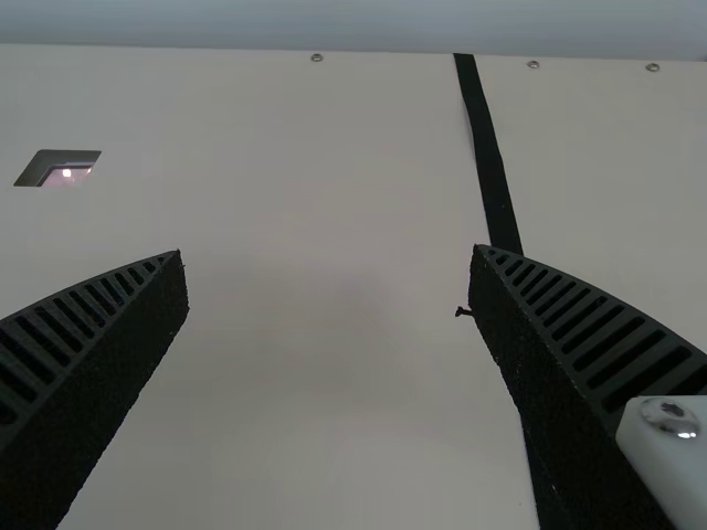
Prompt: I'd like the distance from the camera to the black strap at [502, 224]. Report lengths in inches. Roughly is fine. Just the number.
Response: 14

